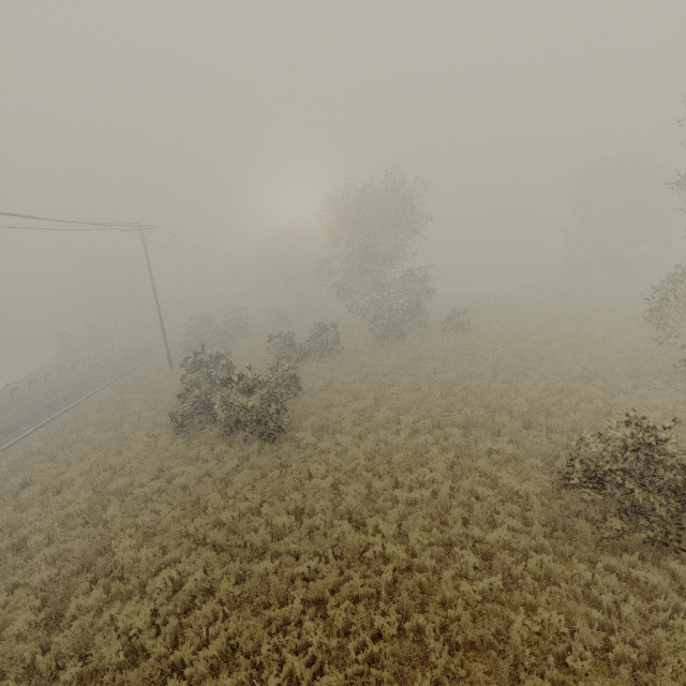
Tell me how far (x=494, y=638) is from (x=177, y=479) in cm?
1093

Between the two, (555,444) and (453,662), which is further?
(555,444)

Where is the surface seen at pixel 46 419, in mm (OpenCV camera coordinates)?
(-18685, 4832, 21625)

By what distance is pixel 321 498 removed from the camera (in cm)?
1067

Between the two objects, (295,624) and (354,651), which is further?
(295,624)

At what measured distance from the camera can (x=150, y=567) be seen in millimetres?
8984

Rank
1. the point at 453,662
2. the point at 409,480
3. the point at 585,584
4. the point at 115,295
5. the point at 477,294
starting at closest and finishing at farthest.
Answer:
the point at 453,662 < the point at 585,584 < the point at 409,480 < the point at 477,294 < the point at 115,295

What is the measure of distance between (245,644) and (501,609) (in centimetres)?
528

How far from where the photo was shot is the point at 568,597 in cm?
713

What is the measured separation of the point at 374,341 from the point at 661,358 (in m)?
17.9

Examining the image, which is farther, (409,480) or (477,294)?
(477,294)

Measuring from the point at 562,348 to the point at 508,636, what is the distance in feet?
62.1

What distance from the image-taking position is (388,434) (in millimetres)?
13883

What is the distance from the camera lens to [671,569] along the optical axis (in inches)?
285

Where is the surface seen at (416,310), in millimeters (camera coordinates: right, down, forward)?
(6275, -2794, 29312)

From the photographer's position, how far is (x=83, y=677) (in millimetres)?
6949

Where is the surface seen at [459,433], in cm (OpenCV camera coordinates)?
(439, 342, 1295)

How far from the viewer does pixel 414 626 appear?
693 cm

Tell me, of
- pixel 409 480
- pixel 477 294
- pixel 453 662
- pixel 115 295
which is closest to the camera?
pixel 453 662

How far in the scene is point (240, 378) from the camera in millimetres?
14867

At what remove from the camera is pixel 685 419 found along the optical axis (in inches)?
474

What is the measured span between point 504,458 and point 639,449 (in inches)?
193

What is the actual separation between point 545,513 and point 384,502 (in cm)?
440
